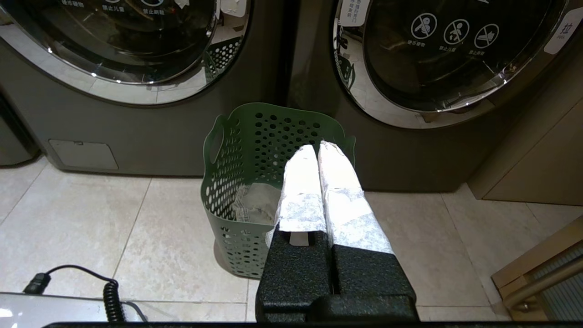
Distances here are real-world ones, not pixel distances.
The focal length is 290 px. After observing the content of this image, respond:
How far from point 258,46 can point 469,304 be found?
0.91m

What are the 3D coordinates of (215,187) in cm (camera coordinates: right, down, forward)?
(-17.8, 6.1, 68.7)

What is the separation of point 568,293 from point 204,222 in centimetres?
93.5

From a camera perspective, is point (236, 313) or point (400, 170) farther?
point (400, 170)

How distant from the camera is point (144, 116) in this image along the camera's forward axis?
0.81 meters

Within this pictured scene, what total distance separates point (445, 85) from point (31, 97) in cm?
106.4

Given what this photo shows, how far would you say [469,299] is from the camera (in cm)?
84.5

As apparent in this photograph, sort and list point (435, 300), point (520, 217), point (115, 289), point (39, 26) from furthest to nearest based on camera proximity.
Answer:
point (520, 217), point (435, 300), point (39, 26), point (115, 289)

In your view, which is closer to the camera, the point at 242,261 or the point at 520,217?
the point at 242,261

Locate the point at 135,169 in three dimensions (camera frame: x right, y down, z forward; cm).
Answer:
(-50.2, 2.7, 94.5)

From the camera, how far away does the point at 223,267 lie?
0.81 m

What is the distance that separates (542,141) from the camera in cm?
91.0

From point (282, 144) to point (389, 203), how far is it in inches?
17.84

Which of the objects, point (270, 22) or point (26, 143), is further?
point (26, 143)

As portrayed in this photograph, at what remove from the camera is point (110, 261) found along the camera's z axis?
78.0cm

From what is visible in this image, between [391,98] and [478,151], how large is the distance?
412mm

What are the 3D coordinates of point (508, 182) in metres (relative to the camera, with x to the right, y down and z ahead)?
(0.778, 0.076, 1.050)

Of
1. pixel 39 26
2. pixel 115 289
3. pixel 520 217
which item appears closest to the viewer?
pixel 115 289

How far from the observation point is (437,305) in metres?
0.82

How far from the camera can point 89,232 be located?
827 millimetres

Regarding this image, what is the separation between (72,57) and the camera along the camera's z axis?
69.4 cm

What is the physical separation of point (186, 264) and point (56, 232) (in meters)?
0.38

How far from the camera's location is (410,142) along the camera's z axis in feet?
2.97
